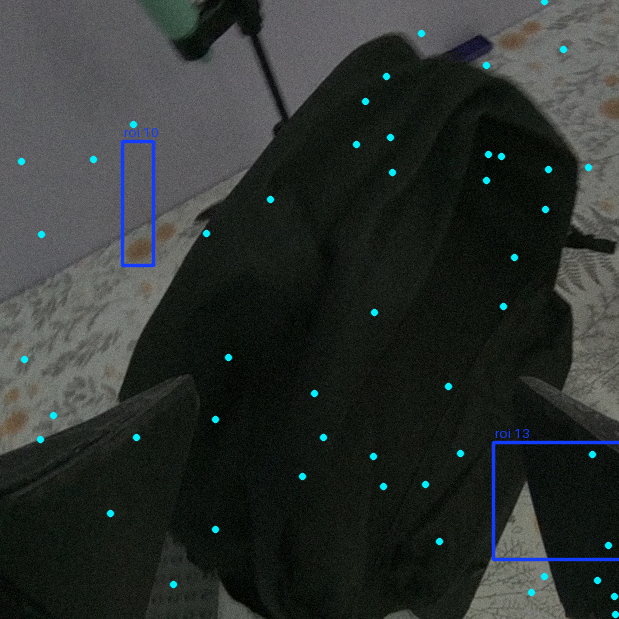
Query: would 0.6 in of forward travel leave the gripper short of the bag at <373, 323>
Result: Yes.
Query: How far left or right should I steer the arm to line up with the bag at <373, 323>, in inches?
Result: 0.3 in to the right.
